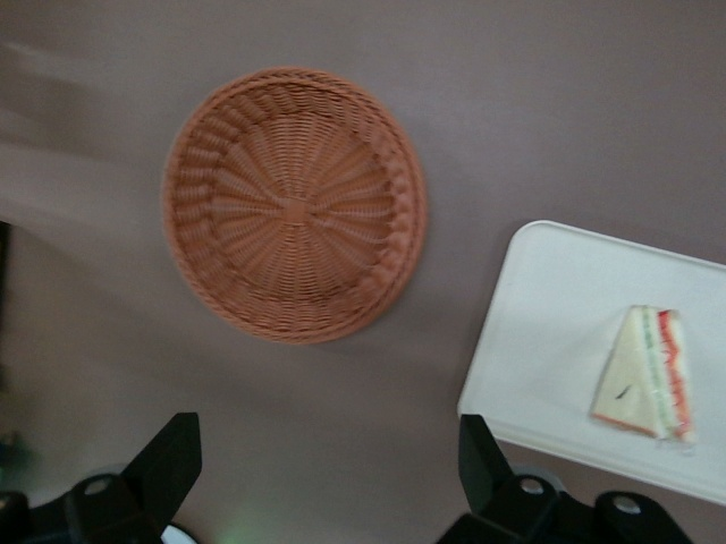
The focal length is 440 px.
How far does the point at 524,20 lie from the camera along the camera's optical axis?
0.457 m

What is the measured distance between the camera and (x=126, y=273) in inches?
22.46

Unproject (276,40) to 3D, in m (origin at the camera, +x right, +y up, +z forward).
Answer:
(-0.101, 0.268, 0.493)

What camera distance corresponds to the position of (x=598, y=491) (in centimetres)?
53.9

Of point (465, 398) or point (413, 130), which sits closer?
point (413, 130)

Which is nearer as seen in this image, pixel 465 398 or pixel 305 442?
pixel 465 398

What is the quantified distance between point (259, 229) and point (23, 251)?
338 mm

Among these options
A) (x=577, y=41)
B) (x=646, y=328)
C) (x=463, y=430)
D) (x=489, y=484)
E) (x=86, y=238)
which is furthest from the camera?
(x=86, y=238)

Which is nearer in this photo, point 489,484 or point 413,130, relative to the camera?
point 489,484

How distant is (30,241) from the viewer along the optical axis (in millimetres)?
581

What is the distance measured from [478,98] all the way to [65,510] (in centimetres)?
48.9

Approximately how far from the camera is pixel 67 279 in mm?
584

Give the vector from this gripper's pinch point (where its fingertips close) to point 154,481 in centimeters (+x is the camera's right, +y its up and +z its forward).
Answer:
(-4.4, -0.1, -4.8)

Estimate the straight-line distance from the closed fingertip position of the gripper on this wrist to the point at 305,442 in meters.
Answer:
0.453

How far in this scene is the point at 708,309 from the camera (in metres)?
0.483

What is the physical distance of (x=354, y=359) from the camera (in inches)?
21.62

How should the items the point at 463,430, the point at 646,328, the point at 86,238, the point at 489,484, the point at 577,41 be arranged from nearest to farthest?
1. the point at 489,484
2. the point at 463,430
3. the point at 577,41
4. the point at 646,328
5. the point at 86,238

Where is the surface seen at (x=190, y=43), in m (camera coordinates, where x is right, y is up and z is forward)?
(-0.204, 0.272, 0.507)

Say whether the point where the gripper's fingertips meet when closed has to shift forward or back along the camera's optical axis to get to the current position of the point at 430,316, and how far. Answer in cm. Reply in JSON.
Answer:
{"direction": "forward", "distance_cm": 36.3}

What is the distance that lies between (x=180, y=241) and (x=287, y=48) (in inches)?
9.85

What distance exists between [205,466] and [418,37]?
0.605m

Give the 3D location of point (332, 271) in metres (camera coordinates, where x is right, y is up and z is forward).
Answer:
(-0.039, 0.008, 0.518)

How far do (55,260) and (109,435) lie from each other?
0.838ft

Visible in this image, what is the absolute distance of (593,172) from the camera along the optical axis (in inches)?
18.66

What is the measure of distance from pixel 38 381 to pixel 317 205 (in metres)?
0.481

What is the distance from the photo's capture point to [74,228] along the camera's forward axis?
1.866ft

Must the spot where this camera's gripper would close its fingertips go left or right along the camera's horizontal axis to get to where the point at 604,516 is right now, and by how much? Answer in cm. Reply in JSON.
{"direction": "right", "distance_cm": 6.2}
